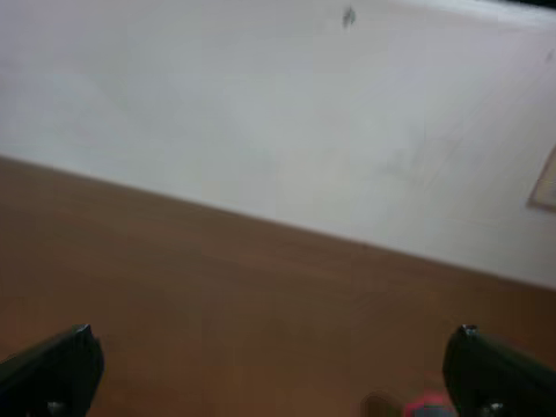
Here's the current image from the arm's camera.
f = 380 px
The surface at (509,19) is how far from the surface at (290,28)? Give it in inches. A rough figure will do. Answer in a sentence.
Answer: The Euclidean distance from the surface at (290,28) to the surface at (509,19) measures 12 inches.
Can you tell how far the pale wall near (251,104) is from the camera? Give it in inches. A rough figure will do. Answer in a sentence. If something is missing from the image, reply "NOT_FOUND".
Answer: The pale wall near (251,104) is at a depth of 23 inches.
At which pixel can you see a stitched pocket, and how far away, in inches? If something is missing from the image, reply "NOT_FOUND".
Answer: NOT_FOUND
